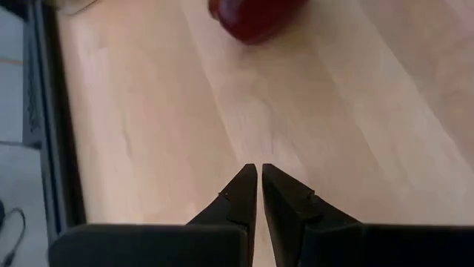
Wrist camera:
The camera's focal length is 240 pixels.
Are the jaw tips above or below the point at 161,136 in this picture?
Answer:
below
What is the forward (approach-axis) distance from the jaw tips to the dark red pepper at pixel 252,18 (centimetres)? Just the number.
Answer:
10.0
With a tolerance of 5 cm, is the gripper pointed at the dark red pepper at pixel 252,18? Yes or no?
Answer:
no
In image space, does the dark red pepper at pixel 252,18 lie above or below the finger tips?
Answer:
above
